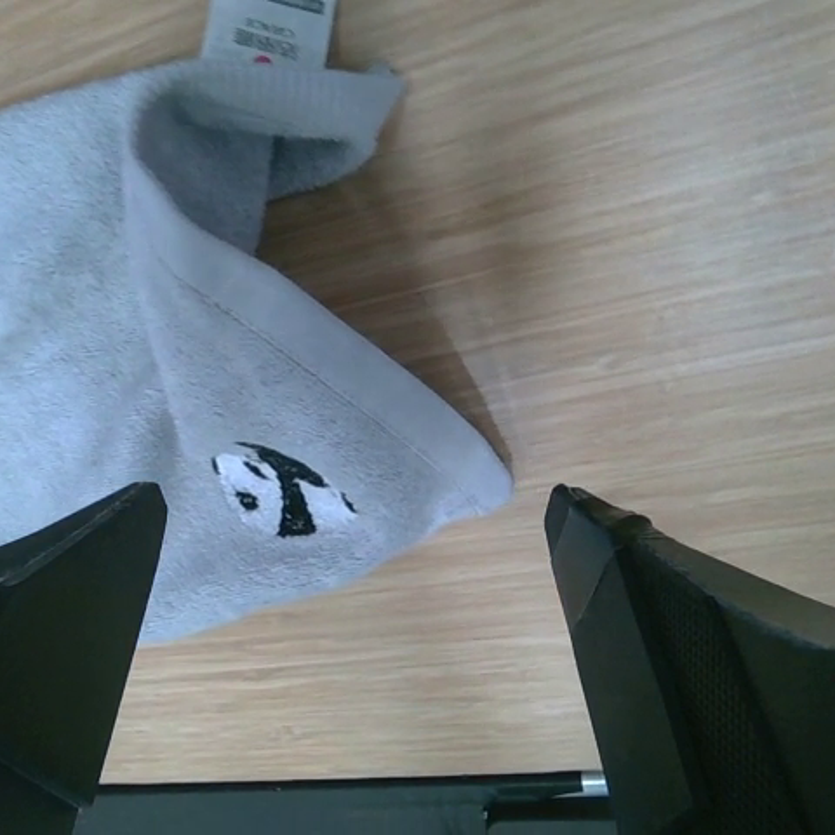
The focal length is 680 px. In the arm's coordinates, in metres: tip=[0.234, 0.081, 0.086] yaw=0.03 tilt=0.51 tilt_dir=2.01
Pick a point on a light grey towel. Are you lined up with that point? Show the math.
Light grey towel: at (51, 326)
Going straight down, the gripper lands at: (388, 421)
Gap right in the picture ≈ -0.125 m
Gap up in the picture ≈ 0.010 m
Picture right, in the arm's axes = (cos(yaw), sin(yaw)) = (cos(0.03), sin(0.03)) = (1.000, 0.030)
Picture up, in the arm's axes = (-sin(yaw), cos(yaw)) = (-0.030, 1.000)
Move = gap right × picture right + gap up × picture up = -0.125 × (1.000, 0.030) + 0.010 × (-0.030, 1.000) = (-0.125, 0.006) m
Goal = tip + move = (0.234, 0.081) + (-0.125, 0.006) = (0.109, 0.087) m
Length of the move = √((-0.125)² + 0.006²) = 0.125 m
Lined up (within 0.02 m)? 0.125 ≥ 0.02, so no
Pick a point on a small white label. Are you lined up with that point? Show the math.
Small white label: at (286, 33)
Going straight down, the gripper lands at: (388, 421)
Gap right in the picture ≈ -0.034 m
Gap up in the picture ≈ 0.097 m
Picture right, in the arm's axes = (cos(yaw), sin(yaw)) = (cos(0.03), sin(0.03)) = (1.000, 0.030)
Picture up, in the arm's axes = (-sin(yaw), cos(yaw)) = (-0.030, 1.000)
Move = gap right × picture right + gap up × picture up = -0.034 × (1.000, 0.030) + 0.097 × (-0.030, 1.000) = (-0.037, 0.096) m
Goal = tip + move = (0.234, 0.081) + (-0.037, 0.096) = (0.197, 0.177) m
Length of the move = √((-0.037)² + 0.096²) = 0.103 m
Lined up (within 0.02 m)? 0.103 ≥ 0.02, so no
